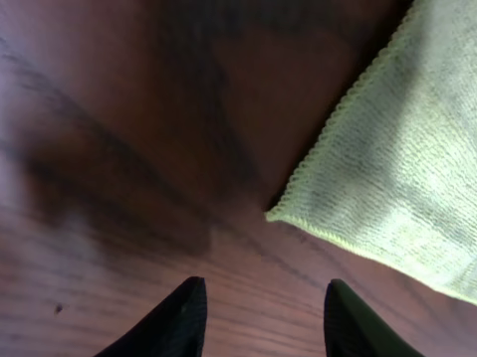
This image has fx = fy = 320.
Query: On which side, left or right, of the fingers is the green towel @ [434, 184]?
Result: right
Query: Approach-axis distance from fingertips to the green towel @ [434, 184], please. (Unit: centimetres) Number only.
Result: 5.7
